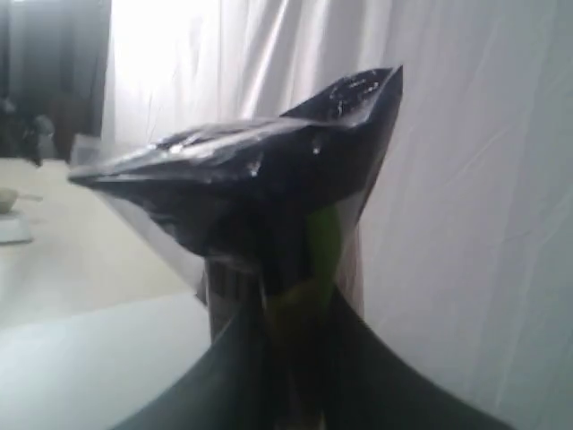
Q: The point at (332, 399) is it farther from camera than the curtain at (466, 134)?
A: Nope.
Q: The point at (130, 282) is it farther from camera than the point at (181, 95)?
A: Nope.
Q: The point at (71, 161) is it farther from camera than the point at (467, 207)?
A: Yep.
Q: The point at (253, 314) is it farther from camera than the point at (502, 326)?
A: Nope.
